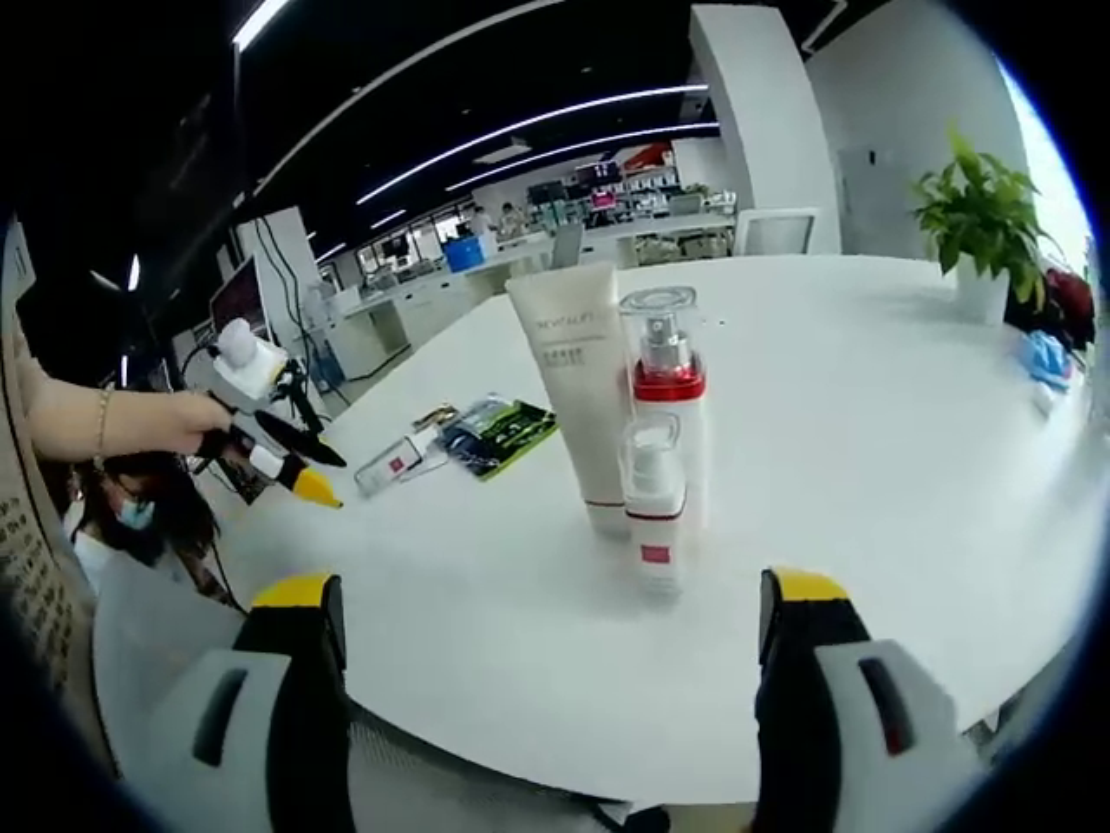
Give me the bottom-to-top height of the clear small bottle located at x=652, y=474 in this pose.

0.118 m

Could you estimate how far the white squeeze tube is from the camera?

0.184 m

